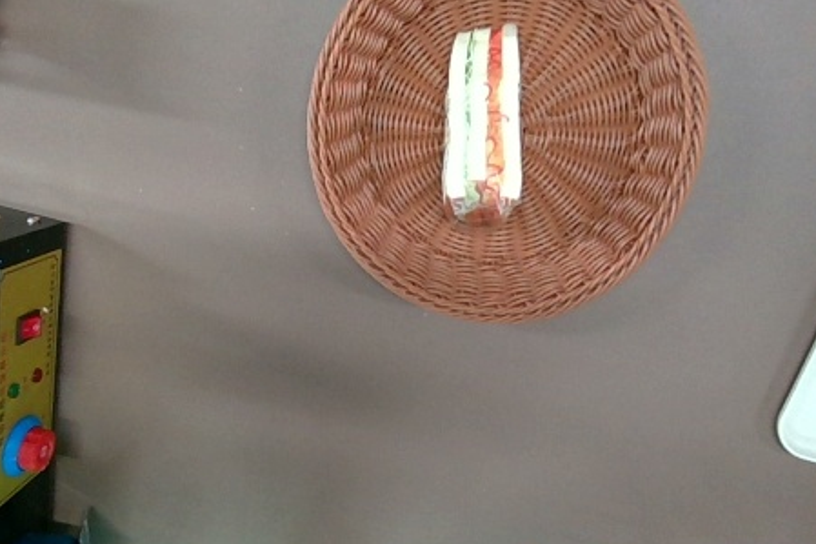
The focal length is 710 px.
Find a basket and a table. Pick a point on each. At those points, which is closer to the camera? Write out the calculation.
Basket: pixel (395, 224), depth ≈ 59.1 cm
Table: pixel (248, 423), depth ≈ 69.1 cm
Comparison: 59.1 < 69.1
Answer: basket
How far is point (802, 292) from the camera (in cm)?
58.3
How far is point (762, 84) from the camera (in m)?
0.537
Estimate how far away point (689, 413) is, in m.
0.629
